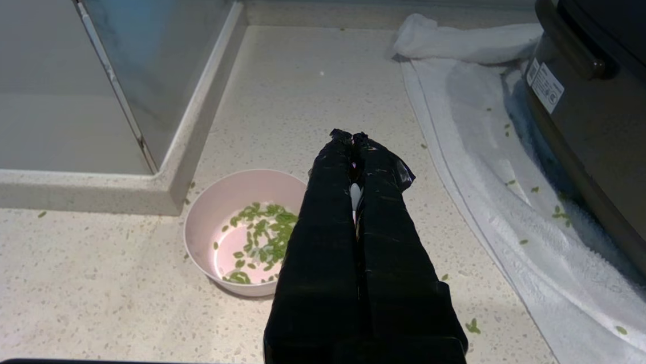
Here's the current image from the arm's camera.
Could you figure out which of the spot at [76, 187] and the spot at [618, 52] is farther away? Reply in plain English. The farther one is the spot at [76, 187].
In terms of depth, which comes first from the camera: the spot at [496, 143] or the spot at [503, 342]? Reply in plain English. Going with the spot at [503, 342].
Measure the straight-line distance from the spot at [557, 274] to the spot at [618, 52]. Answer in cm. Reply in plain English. Roughly 18.8 cm.
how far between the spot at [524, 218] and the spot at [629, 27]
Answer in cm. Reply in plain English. It's about 17.9 cm.
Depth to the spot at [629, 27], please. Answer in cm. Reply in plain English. It's about 28.9 cm away.
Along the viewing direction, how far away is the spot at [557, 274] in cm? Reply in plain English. It's about 33.4 cm away.
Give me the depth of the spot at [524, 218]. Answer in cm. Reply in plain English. About 37.2 cm.
